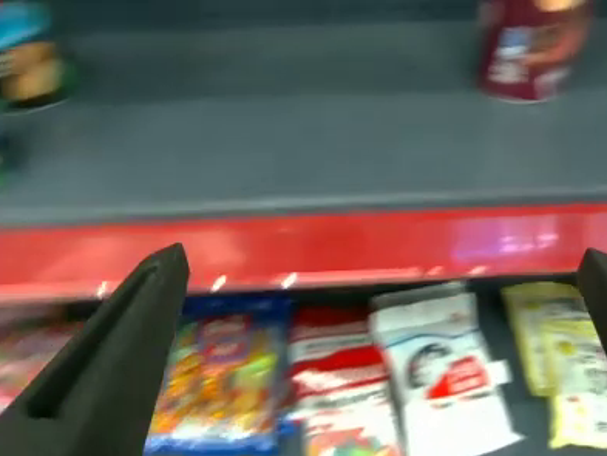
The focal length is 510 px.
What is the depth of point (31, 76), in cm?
35.3
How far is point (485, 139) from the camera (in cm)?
33.7
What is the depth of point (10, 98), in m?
0.362
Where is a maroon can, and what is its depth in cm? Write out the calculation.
Location: (536, 30)
Edges: (484, 51), (578, 51)
Span in pixels = 578 - 484 = 94 px
Real span: about 6.5 cm
Distance from the camera = focal length * real span / span in pixels = 510 * 6.5 / 94 = 35.3 cm
